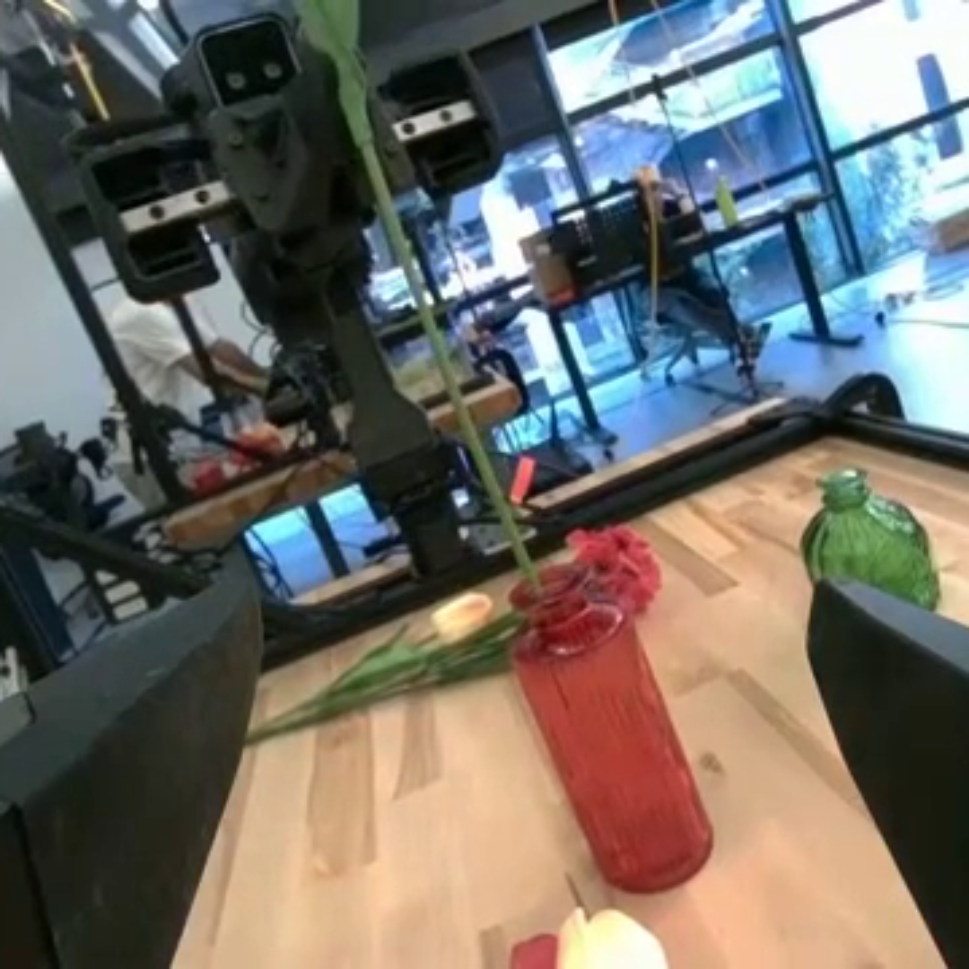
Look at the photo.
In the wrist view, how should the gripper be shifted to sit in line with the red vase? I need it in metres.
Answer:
right by 0.029, down by 0.133
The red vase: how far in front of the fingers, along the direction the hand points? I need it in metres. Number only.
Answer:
0.192
